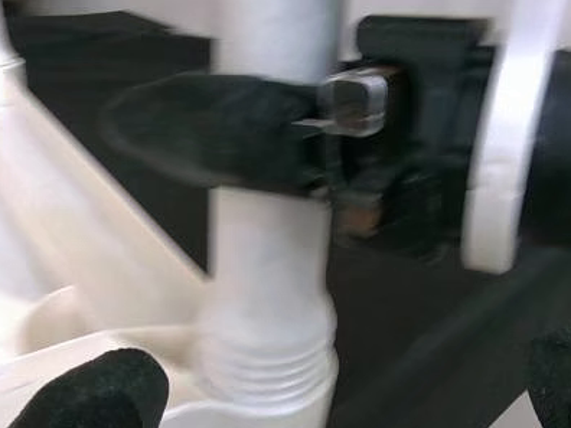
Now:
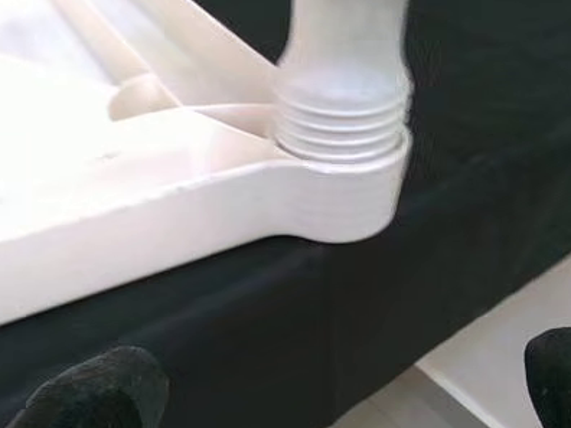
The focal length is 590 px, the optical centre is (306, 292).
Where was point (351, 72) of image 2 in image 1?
[276, 325]
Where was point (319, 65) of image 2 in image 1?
[243, 318]
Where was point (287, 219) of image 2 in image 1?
out of view
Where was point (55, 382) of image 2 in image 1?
on the gripper
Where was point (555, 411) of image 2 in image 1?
on the gripper
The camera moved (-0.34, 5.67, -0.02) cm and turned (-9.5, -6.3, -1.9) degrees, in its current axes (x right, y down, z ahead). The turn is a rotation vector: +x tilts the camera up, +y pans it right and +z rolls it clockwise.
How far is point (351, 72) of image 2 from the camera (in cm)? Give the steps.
Same point in image 1: (276, 325)
Lens distortion: small
With the camera's turn undone = (276, 325) rotated by (9.5, 6.3, 1.9) degrees = (342, 227)
Shift in y = 227 − 72 = 155 px
Pixels from centre = 227 − 292 = -65 px
Depth = (focal length × move down − pixels from centre × move ahead) / shift = (590 × 5.67 − (-65) × (-0.02)) / 155 = (3345.3 − 1.3) / 155 = 3344 / 155 = 21.6 cm
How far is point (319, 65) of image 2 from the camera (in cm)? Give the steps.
Same point in image 1: (243, 318)
Lens distortion: small
With the camera's turn undone = (243, 318) rotated by (9.5, 6.3, 1.9) degrees = (309, 219)
Shift in y = 219 − 65 = 154 px
Pixels from centre = 219 − 292 = -73 px
Depth = (focal length × move down − pixels from centre × move ahead) / shift = (590 × 5.67 − (-73) × (-0.02)) / 154 = (3345.3 − 1.46) / 154 = 3343.84 / 154 = 21.7 cm
